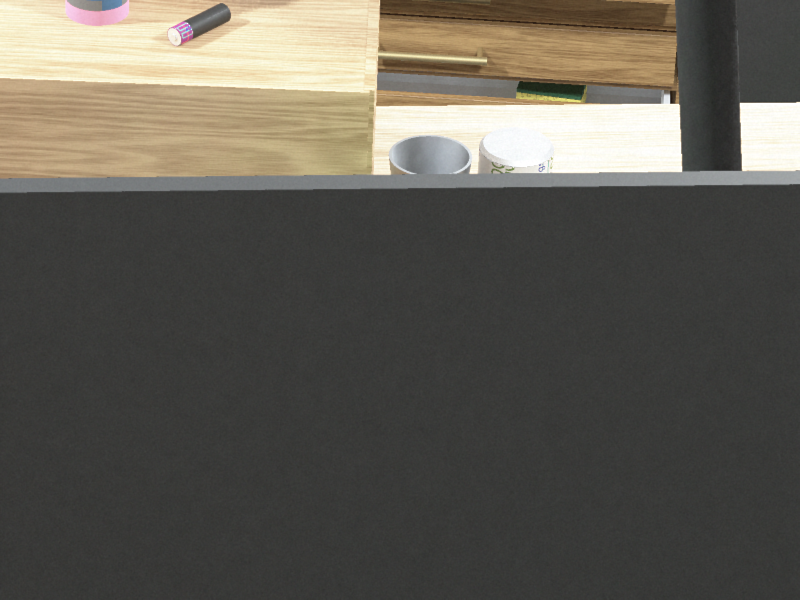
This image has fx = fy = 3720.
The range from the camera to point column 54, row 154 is 332 cm.
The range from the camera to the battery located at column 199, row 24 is 334 cm.
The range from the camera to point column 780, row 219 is 275 cm.
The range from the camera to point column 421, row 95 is 484 cm.
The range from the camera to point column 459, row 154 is 367 cm.
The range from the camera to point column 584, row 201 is 273 cm.
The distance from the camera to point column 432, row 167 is 369 cm.
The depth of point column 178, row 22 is 338 cm.
